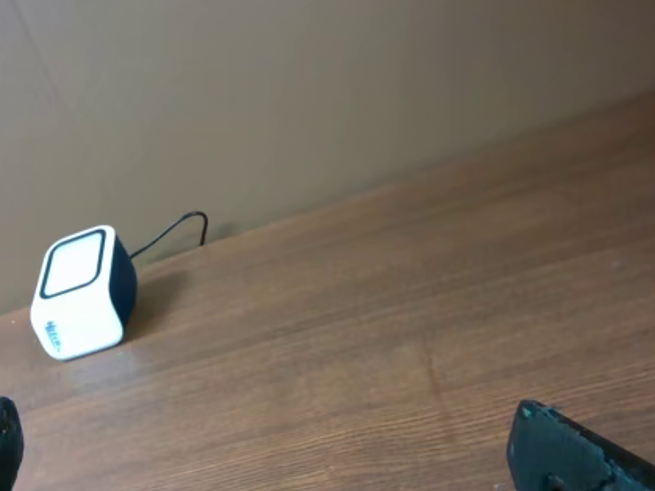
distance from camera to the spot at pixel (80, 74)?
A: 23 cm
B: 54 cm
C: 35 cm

B

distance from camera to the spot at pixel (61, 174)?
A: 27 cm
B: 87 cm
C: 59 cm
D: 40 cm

C

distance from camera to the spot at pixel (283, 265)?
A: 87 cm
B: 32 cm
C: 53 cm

C

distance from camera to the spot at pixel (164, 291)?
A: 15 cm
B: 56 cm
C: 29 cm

B

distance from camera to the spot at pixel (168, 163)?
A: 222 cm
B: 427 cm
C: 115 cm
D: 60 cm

D

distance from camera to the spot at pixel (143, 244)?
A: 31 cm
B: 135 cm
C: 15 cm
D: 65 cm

D

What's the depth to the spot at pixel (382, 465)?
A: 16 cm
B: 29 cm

B

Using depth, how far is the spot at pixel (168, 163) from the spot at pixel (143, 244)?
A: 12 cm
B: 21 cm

A

